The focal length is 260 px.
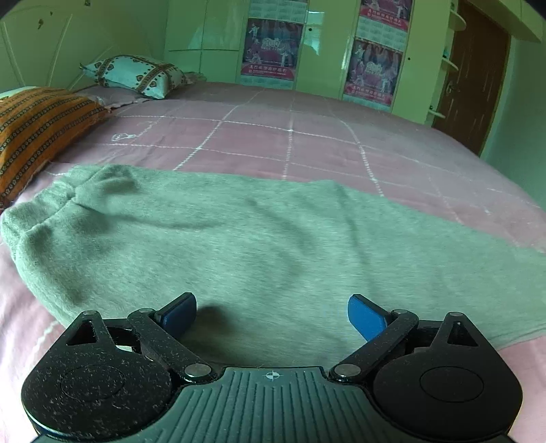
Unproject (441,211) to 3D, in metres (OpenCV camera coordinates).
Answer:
(0.279, -0.051, 0.357)

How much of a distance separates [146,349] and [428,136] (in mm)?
1178

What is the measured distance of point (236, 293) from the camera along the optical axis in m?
0.164

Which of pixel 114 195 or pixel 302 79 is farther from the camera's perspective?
pixel 302 79

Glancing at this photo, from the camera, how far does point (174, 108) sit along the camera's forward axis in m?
0.588

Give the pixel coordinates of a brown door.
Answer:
[474,78]

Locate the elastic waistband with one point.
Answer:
(48, 211)

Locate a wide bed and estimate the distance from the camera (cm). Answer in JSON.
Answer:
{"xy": [307, 136], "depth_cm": 50.7}

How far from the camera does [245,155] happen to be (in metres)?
0.399

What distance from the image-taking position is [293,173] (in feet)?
1.207

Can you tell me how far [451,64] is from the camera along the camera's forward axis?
1.405 meters

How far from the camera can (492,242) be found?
0.969 ft

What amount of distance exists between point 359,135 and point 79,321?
26.27 inches

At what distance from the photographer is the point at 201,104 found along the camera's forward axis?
63.6cm

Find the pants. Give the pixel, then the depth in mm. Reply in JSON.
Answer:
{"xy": [239, 245], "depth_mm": 197}

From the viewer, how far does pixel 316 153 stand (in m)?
0.442

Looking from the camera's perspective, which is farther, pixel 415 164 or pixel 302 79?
pixel 302 79

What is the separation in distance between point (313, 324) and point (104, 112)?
0.640 meters

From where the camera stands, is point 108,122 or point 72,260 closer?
point 72,260

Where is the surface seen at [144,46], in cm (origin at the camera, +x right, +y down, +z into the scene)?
(-76.9, -118.8, 108.1)

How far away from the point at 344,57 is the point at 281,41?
1.498ft
